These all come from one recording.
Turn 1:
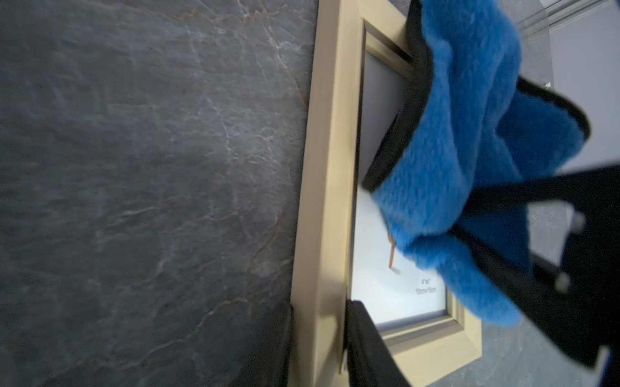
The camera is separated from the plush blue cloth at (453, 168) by 92mm.
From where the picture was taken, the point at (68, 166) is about 65mm away.
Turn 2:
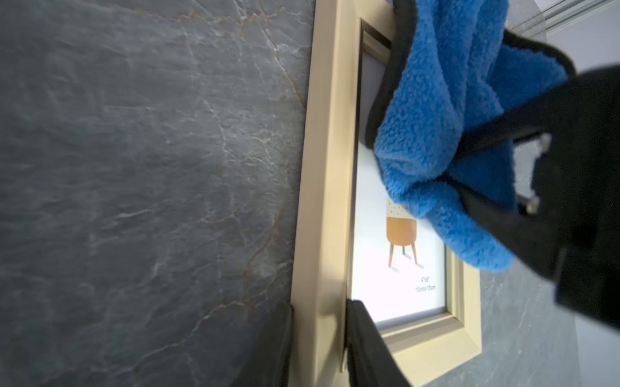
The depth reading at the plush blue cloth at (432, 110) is 99mm.
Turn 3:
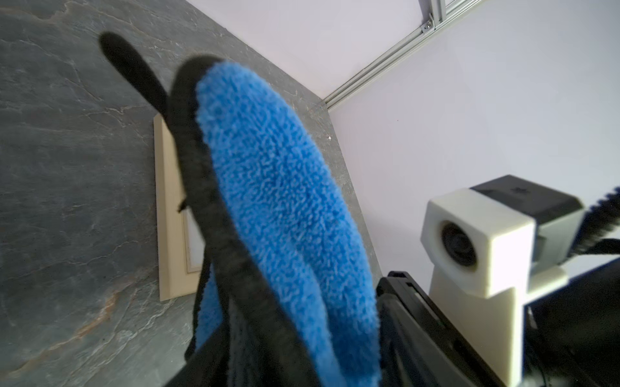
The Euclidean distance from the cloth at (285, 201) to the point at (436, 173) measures 681mm.
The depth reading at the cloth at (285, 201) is 63mm.
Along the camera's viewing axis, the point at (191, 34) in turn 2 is 84mm out.
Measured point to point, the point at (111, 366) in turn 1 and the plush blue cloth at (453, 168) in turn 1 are 139mm apart.
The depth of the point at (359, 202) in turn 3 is 733mm.
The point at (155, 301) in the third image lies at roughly 204mm from the camera.
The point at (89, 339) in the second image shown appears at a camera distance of 65mm.
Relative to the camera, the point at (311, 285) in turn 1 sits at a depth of 84mm.
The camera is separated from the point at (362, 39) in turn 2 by 112mm.
